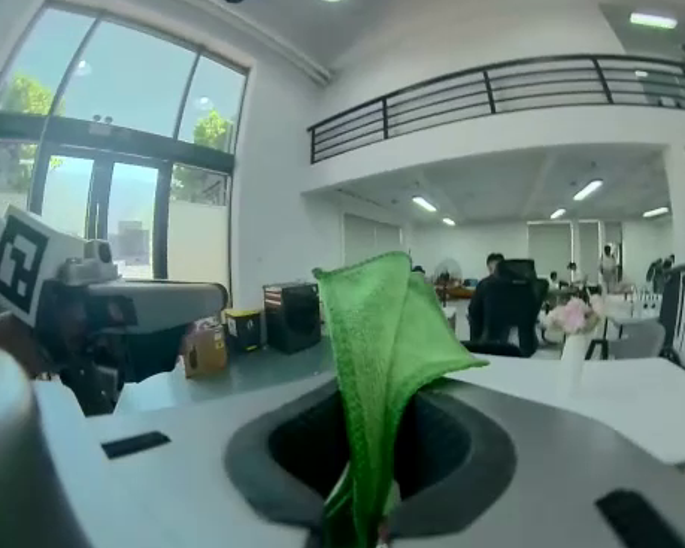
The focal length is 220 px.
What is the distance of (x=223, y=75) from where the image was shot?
2734 millimetres

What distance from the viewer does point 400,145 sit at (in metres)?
2.573

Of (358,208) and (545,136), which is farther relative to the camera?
(358,208)

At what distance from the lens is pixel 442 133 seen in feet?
7.238

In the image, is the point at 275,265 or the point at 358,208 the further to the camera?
the point at 358,208

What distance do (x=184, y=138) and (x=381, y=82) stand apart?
10.012ft

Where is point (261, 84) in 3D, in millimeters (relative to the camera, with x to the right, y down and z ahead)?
(-1419, -3030, 2920)

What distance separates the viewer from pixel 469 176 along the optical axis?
3.094 meters

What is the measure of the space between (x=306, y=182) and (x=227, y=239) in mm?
1606

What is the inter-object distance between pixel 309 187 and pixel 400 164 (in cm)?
169.4

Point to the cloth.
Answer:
[379, 330]

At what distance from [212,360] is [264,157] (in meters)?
2.872

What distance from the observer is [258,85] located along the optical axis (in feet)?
9.499

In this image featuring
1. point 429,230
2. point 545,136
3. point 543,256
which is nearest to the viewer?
point 545,136

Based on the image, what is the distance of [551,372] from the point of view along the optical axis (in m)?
0.599

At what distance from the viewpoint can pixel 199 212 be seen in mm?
2866

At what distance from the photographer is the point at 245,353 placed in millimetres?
2763

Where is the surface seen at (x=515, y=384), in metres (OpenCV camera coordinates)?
(0.575, 0.393, 0.595)
